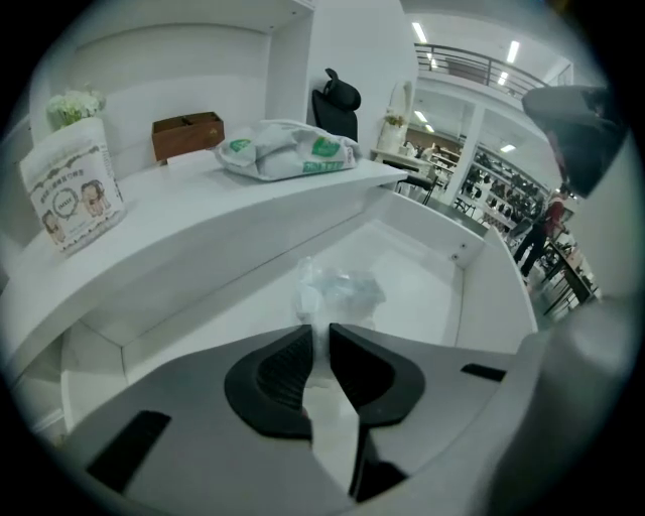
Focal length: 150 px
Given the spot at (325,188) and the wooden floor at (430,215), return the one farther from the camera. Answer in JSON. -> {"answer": null}
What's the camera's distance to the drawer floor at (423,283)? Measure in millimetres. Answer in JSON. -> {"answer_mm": 217}
